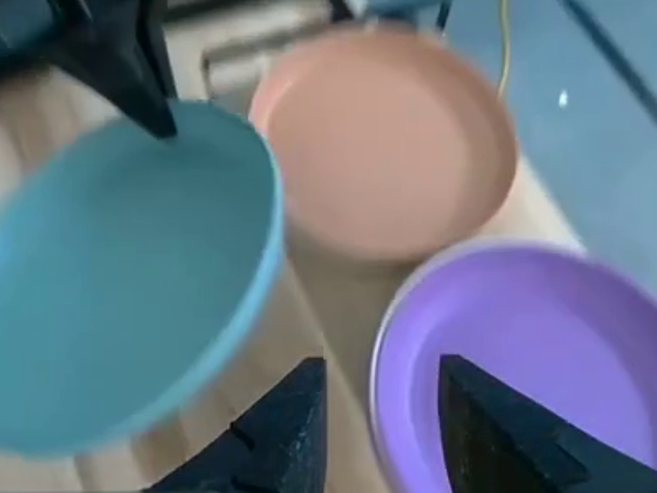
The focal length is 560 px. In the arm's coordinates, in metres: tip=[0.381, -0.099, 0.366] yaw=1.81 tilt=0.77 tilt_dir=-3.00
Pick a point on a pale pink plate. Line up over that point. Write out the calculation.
Pale pink plate: at (378, 115)
Going straight down, the gripper lands at: (306, 488)
Error right in the image ≈ 0.044 m
Error up in the image ≈ 0.260 m
Image right, in the arm's axes = (cos(yaw), sin(yaw)) = (cos(1.81), sin(1.81)) = (-0.237, 0.972)
Image up, in the arm's axes = (-sin(yaw), cos(yaw)) = (-0.972, -0.237)
Move = error right * image right + error up * image up = 0.044 * (-0.237, 0.972) + 0.260 * (-0.972, -0.237) = (-0.263, -0.019) m
Goal = tip + move = (0.381, -0.099) + (-0.263, -0.019) = (0.118, -0.118) m
Length of the move = sqrt((-0.263)^2 + (-0.019)^2) = 0.264 m
Lined up before the move (within 0.02 m)? 0.264 >= 0.02, so no
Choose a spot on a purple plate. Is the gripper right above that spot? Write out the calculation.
Purple plate: at (507, 303)
Going straight down, the gripper lands at: (306, 488)
Error right in the image ≈ 0.114 m
Error up in the image ≈ 0.098 m
Image right, in the arm's axes = (cos(yaw), sin(yaw)) = (cos(1.81), sin(1.81)) = (-0.237, 0.972)
Image up, in the arm's axes = (-sin(yaw), cos(yaw)) = (-0.972, -0.237)
Move = error right * image right + error up * image up = 0.114 * (-0.237, 0.972) + 0.098 * (-0.972, -0.237) = (-0.122, 0.088) m
Goal = tip + move = (0.381, -0.099) + (-0.122, 0.088) = (0.259, -0.011) m
Length of the move = sqrt((-0.122)^2 + 0.088^2) = 0.150 m
Lined up (within 0.02 m)? 0.150 >= 0.02, so no
